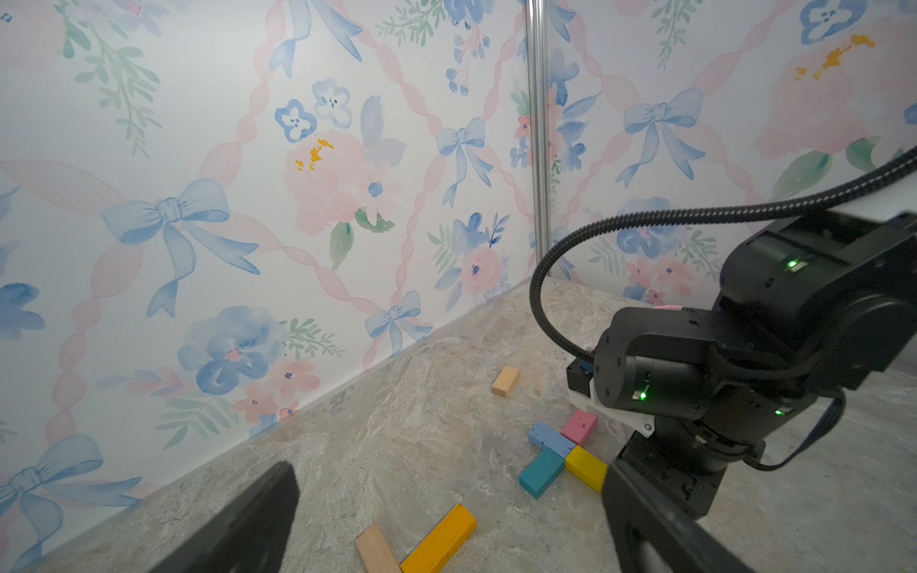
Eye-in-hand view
Robot, how far forward along the approach axis is the red block at (584, 422) from your fingertips?
[A] 12.7 centimetres
[B] 27.3 centimetres
[C] 5.9 centimetres
B

how far left-right is the red block at (584, 422) relative to the hand
[A] left by 19.2 centimetres
[B] right by 19.2 centimetres
B

